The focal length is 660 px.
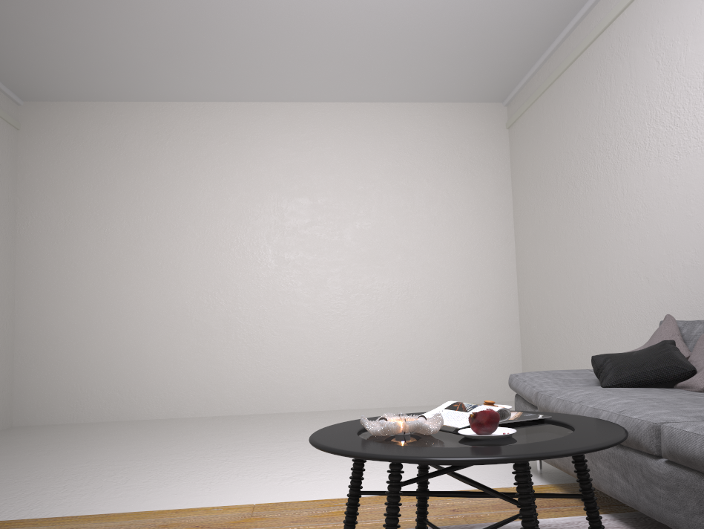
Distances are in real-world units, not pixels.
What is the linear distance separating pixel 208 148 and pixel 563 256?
12.2ft

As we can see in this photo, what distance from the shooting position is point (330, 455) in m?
4.14

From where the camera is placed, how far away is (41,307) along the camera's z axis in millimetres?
6574

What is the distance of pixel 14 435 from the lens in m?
5.80

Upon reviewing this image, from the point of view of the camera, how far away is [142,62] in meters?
5.90

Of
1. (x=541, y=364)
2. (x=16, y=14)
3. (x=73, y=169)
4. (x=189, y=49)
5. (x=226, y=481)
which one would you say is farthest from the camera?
(x=73, y=169)

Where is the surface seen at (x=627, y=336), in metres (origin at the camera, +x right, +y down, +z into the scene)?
(1.94, 0.51, 4.57)

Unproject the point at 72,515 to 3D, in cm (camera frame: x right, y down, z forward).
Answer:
(-124, 111, 296)

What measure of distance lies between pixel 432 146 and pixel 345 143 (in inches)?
36.7

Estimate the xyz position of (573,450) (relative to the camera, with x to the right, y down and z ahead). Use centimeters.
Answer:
(54, 45, 158)

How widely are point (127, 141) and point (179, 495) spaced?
14.8 feet

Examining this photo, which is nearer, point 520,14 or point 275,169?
point 520,14

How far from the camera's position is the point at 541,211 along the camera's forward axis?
619 cm

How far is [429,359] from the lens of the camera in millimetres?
6784

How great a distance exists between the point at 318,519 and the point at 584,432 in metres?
1.29

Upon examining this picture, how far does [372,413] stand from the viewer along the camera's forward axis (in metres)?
6.25

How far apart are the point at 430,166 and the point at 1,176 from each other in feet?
13.8

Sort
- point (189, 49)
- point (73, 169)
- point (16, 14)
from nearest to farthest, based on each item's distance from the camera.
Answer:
point (16, 14) → point (189, 49) → point (73, 169)

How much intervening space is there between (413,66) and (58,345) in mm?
4349

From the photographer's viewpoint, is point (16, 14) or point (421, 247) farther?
point (421, 247)

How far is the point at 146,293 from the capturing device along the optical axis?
666cm

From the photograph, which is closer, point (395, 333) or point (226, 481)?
point (226, 481)

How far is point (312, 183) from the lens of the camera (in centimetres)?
690
